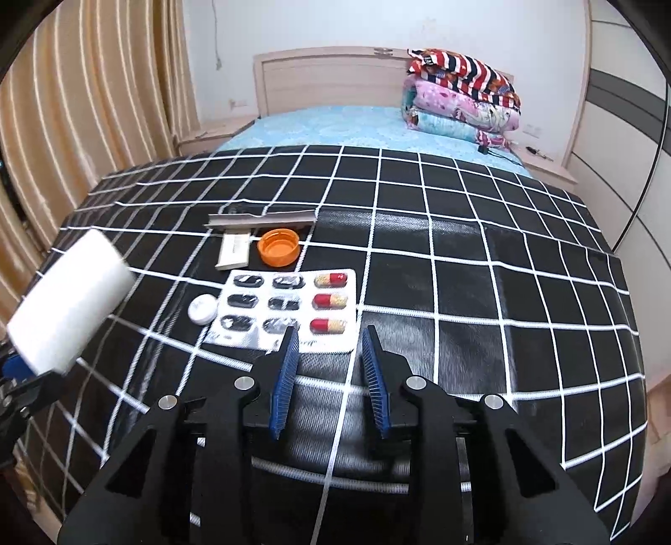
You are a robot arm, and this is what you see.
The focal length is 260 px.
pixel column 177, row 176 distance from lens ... 303 mm
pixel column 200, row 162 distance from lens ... 322 mm
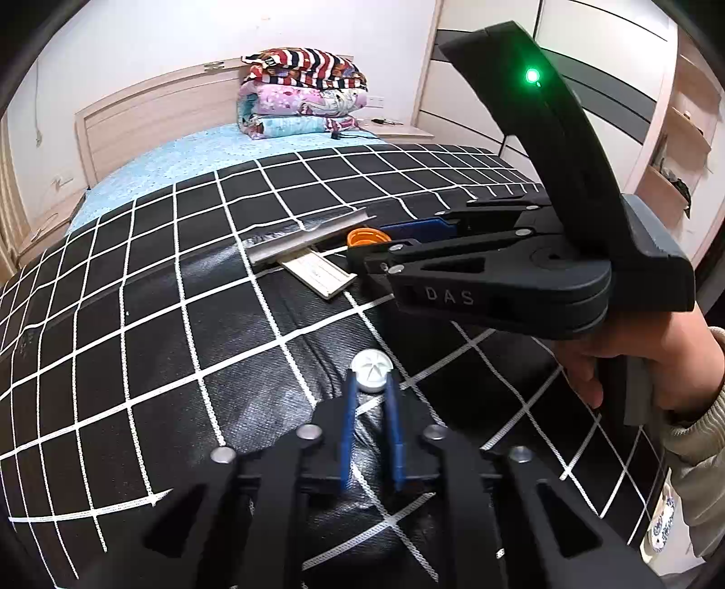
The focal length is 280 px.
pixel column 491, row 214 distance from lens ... 144 mm
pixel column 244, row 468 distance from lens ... 67 mm
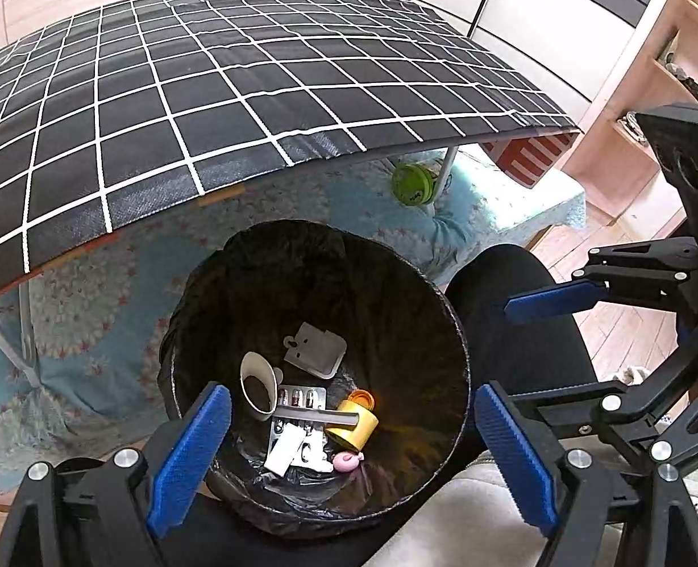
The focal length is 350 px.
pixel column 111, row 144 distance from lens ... 157 mm
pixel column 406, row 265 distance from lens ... 305 mm
